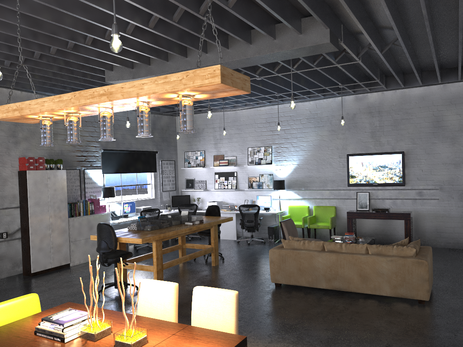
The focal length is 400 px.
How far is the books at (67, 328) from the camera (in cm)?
291.1
